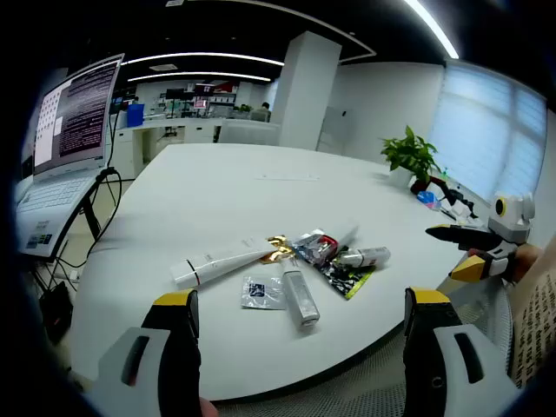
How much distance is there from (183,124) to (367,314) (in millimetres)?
2489

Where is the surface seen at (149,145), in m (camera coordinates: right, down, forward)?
(-2.302, -1.067, 2.058)

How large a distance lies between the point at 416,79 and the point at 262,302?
10.083 feet

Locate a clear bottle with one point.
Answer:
[300, 295]

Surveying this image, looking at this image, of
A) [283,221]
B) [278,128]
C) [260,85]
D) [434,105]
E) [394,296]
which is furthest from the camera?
[260,85]

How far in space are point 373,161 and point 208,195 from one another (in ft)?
8.880

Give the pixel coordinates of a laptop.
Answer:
[64, 138]

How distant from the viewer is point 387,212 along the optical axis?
61.1cm

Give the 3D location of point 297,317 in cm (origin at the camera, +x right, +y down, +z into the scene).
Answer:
(0.2, 13.6, 21.2)

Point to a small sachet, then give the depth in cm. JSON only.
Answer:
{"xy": [261, 294], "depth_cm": 24.7}

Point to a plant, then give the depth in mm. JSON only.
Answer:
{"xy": [411, 157], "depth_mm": 839}

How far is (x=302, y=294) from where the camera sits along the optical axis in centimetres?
23.2

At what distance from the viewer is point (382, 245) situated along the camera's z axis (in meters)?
0.423

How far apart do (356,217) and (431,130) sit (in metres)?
2.241

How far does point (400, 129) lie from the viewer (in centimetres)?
211.9

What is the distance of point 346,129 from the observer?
3.002 m

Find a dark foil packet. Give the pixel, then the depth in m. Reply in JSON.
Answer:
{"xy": [348, 278], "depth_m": 0.304}

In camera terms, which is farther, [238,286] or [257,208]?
[257,208]

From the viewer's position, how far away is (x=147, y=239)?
266mm

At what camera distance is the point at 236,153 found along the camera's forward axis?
0.852m

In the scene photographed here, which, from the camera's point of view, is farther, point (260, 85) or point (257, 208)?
point (260, 85)

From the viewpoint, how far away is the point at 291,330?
20.6 centimetres

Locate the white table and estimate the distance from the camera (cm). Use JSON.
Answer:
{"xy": [216, 200], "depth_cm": 44.1}
